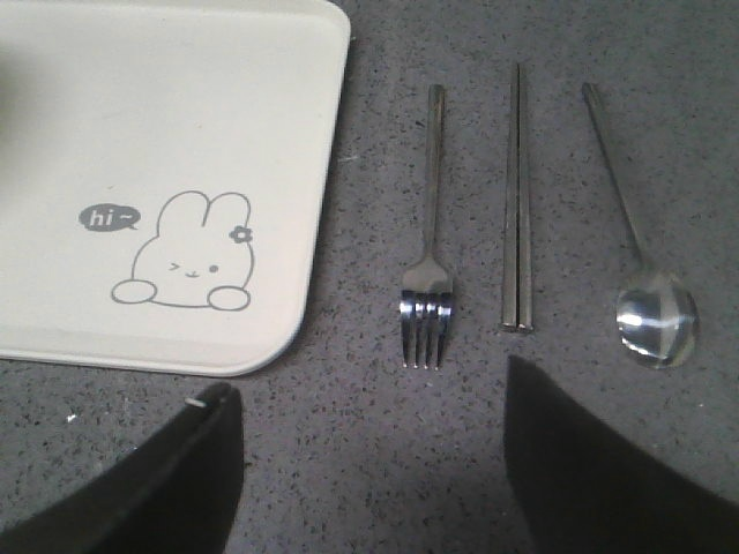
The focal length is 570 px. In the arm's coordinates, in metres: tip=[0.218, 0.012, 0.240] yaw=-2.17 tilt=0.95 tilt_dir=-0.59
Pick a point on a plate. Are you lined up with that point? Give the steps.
Plate: at (168, 127)
Going straight down, the gripper lands at: (384, 529)
Gap right in the picture ≈ -0.122 m
Gap up in the picture ≈ 0.216 m
Picture right, in the arm's axes = (cos(yaw), sin(yaw)) = (cos(-2.17), sin(-2.17)) = (-0.564, -0.826)
Picture up, in the arm's axes = (-sin(yaw), cos(yaw)) = (0.826, -0.564)
Move = gap right * picture right + gap up * picture up = -0.122 * (-0.564, -0.826) + 0.216 * (0.826, -0.564) = (0.247, -0.021) m
Target = tip + move = (0.218, 0.012) + (0.247, -0.021) = (0.465, -0.009) m
Length of the move = sqrt(0.247^2 + (-0.021)^2) = 0.248 m
Lined up (within 0.02 m)? 0.248 >= 0.02, so no
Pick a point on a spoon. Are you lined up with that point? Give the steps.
Spoon: at (655, 308)
Going straight down, the gripper lands at: (384, 529)
Gap right in the picture ≈ 0.130 m
Gap up in the picture ≈ 0.093 m
Picture right, in the arm's axes = (cos(yaw), sin(yaw)) = (cos(-2.17), sin(-2.17)) = (-0.564, -0.826)
Picture up, in the arm's axes = (-sin(yaw), cos(yaw)) = (0.826, -0.564)
Move = gap right * picture right + gap up * picture up = 0.130 * (-0.564, -0.826) + 0.093 * (0.826, -0.564) = (0.003, -0.160) m
Target = tip + move = (0.218, 0.012) + (0.003, -0.160) = (0.221, -0.148) m
Length of the move = sqrt(0.003^2 + (-0.160)^2) = 0.160 m
Lined up (within 0.02 m)? 0.160 >= 0.02, so no
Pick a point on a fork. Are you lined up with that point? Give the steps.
Fork: at (427, 282)
Going straight down, the gripper lands at: (384, 529)
Gap right in the picture ≈ 0.024 m
Gap up in the picture ≈ 0.107 m
Picture right, in the arm's axes = (cos(yaw), sin(yaw)) = (cos(-2.17), sin(-2.17)) = (-0.564, -0.826)
Picture up, in the arm's axes = (-sin(yaw), cos(yaw)) = (0.826, -0.564)
Move = gap right * picture right + gap up * picture up = 0.024 * (-0.564, -0.826) + 0.107 * (0.826, -0.564) = (0.075, -0.080) m
Target = tip + move = (0.218, 0.012) + (0.075, -0.080) = (0.293, -0.068) m
Length of the move = sqrt(0.075^2 + (-0.080)^2) = 0.110 m
Lined up (within 0.02 m)? 0.110 >= 0.02, so no
